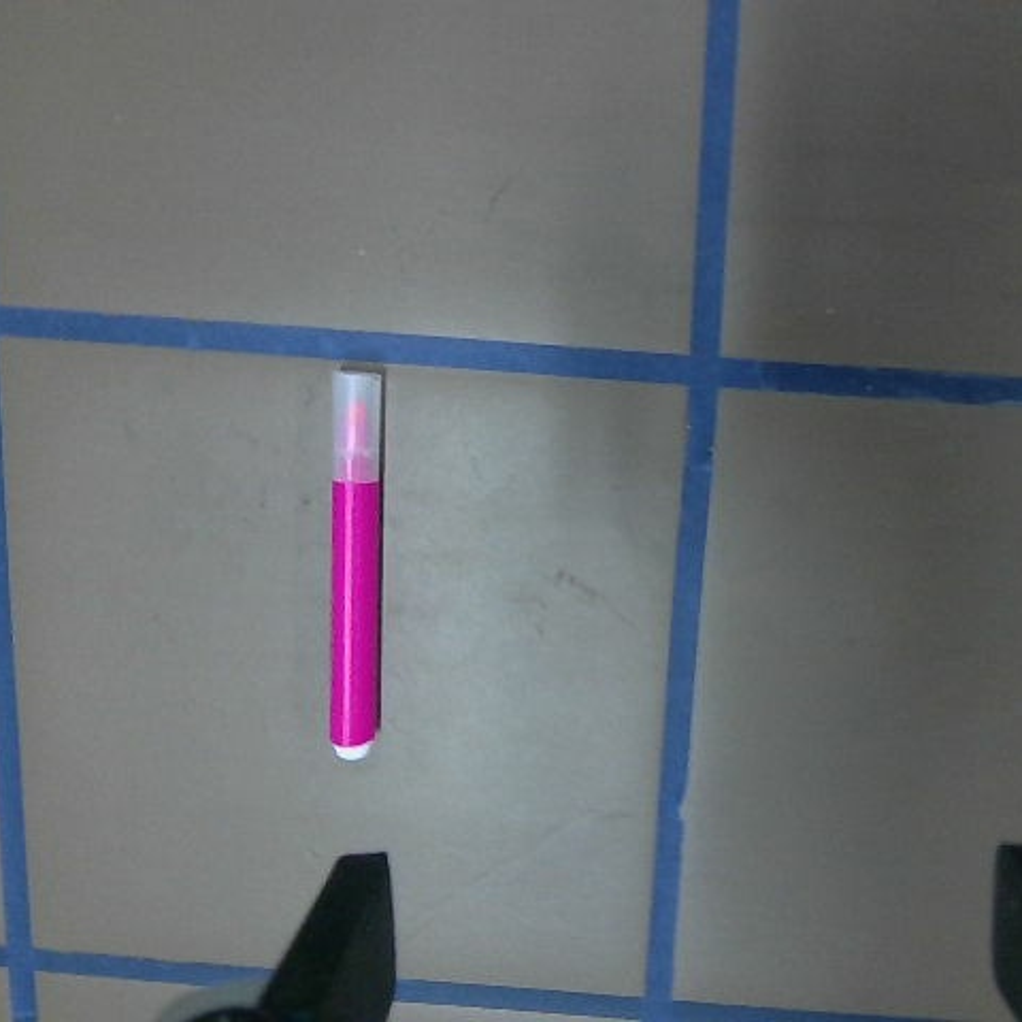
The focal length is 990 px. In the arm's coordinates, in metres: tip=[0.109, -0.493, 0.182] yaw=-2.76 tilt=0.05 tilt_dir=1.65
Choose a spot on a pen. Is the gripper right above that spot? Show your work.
Pen: at (356, 480)
Going straight down, the gripper lands at: (657, 594)
Gap right in the picture ≈ -0.100 m
Gap up in the picture ≈ 0.044 m
Picture right, in the arm's axes = (cos(yaw), sin(yaw)) = (cos(-2.76), sin(-2.76)) = (-0.928, -0.372)
Picture up, in the arm's axes = (-sin(yaw), cos(yaw)) = (0.372, -0.928)
Move = gap right × picture right + gap up × picture up = -0.100 × (-0.928, -0.372) + 0.044 × (0.372, -0.928) = (0.109, -0.004) m
Goal = tip + move = (0.109, -0.493) + (0.109, -0.004) = (0.218, -0.497) m
Distance to move = √(0.109² + (-0.004)²) = 0.109 m
Lined up (within 0.02 m)? 0.109 ≥ 0.02, so no
